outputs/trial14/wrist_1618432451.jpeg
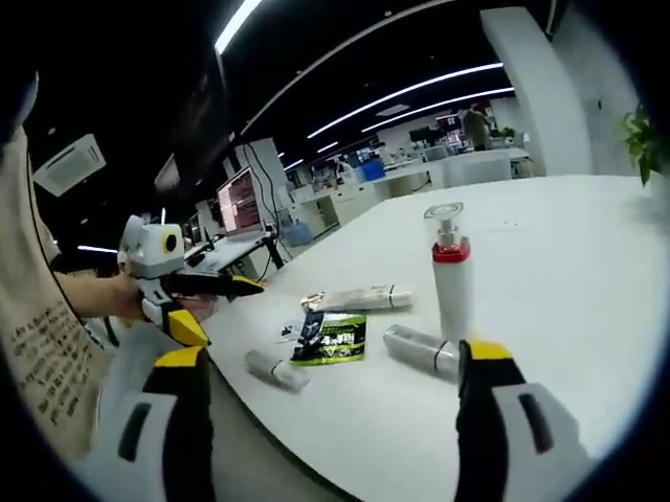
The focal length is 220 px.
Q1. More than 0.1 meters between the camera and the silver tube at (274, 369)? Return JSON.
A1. {"value": true}

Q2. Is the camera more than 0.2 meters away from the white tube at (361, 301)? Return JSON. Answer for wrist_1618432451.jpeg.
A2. {"value": true}

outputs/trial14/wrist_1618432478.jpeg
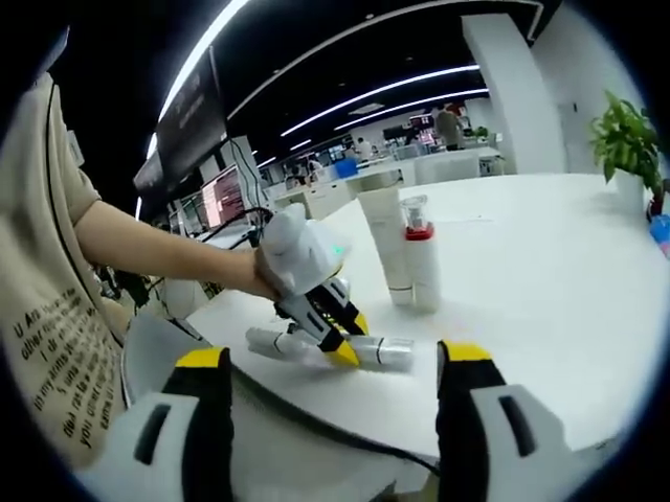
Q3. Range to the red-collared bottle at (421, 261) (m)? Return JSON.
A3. {"value_m": 0.272}

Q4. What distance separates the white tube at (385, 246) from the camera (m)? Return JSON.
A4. {"value_m": 0.306}

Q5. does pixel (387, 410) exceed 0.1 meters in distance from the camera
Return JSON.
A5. {"value": true}

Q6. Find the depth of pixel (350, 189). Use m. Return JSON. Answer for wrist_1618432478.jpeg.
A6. {"value_m": 2.835}

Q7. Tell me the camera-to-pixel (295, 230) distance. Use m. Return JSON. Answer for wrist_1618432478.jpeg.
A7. {"value_m": 0.175}

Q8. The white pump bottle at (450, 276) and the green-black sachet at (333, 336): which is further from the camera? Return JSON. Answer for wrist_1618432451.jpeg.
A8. {"value": "green-black sachet"}

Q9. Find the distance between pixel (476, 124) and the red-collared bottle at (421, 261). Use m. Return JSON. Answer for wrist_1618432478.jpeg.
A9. {"value_m": 5.833}

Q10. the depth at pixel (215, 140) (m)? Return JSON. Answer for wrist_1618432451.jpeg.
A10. {"value_m": 0.531}

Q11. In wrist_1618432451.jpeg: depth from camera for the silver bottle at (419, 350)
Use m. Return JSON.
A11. {"value_m": 0.213}

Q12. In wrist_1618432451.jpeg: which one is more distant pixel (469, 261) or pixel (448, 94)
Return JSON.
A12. {"value": "pixel (448, 94)"}

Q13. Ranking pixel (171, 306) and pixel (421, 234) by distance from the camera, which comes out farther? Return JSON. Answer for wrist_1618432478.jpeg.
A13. {"value": "pixel (171, 306)"}

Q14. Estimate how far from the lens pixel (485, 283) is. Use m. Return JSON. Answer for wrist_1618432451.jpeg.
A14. {"value_m": 0.292}

